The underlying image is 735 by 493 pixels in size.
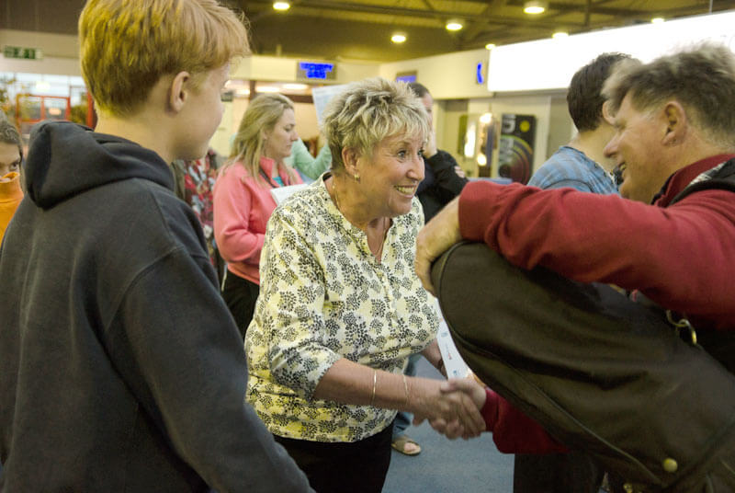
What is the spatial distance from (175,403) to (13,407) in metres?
0.34

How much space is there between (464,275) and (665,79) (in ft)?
1.73

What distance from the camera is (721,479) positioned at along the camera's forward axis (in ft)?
2.96

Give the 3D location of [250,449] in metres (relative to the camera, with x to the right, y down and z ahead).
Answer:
(-0.19, 0.33, 1.01)

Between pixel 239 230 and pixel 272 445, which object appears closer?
pixel 272 445

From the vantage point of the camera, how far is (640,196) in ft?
3.98

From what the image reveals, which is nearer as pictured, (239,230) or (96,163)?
(96,163)

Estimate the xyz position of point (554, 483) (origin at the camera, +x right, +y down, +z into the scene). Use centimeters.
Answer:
(64, 81, 212)

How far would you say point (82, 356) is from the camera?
0.97 meters

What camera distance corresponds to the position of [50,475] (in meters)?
0.99

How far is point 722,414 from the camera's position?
91cm

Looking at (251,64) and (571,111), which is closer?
(571,111)

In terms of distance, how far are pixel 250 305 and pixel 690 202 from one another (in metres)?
2.82

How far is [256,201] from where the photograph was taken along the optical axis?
11.8 ft

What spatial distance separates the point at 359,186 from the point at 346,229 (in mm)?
148

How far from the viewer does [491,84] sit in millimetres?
8961

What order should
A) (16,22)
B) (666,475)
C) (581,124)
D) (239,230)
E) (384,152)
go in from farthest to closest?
(16,22)
(239,230)
(581,124)
(384,152)
(666,475)

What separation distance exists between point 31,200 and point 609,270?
97 cm

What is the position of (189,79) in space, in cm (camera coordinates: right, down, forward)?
(-32, -30, 110)

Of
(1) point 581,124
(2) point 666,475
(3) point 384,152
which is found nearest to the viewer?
(2) point 666,475

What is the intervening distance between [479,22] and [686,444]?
11228 mm

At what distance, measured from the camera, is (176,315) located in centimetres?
98

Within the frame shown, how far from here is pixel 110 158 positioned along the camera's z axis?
988mm
